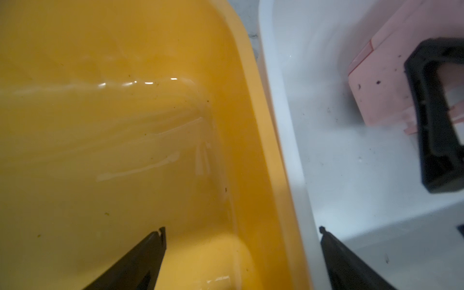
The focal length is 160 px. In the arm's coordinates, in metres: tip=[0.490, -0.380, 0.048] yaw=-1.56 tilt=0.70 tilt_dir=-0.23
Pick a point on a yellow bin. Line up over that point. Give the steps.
Yellow bin: pixel (100, 125)
Going straight down, the gripper lands at: (229, 225)
Offset right in the image ~ -0.098 m
Offset up in the image ~ 0.070 m
Image right, in the arm's axes = (cos(yaw), sin(yaw)) = (cos(-1.56), sin(-1.56)) = (0.011, -1.000)
Image up, in the arm's axes = (-sin(yaw), cos(yaw)) = (1.000, 0.011)
Move = offset right * image right + offset up * image up = -0.098 * (0.011, -1.000) + 0.070 * (1.000, 0.011) = (0.069, 0.099) m
Target = tip + move = (0.490, -0.380) + (0.069, 0.099) = (0.559, -0.281) m
Distance to move = sqrt(0.069**2 + 0.099**2) = 0.121 m
Lined up already (within 0.02 m)? 0.121 >= 0.02, so no
